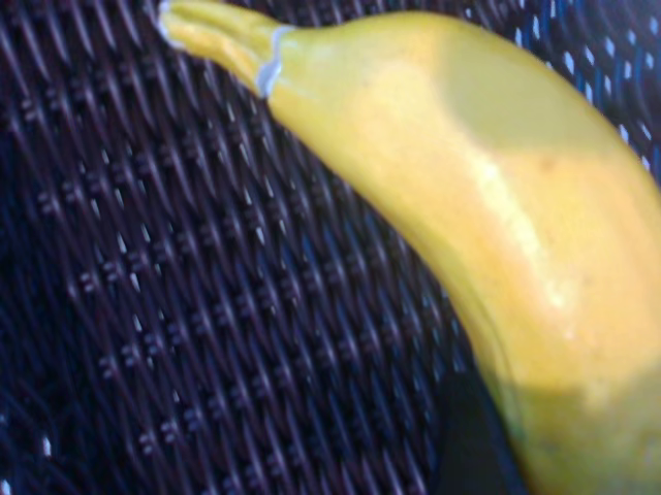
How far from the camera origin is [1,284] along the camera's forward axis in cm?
15.8

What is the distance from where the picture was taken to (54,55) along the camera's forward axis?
16.3cm
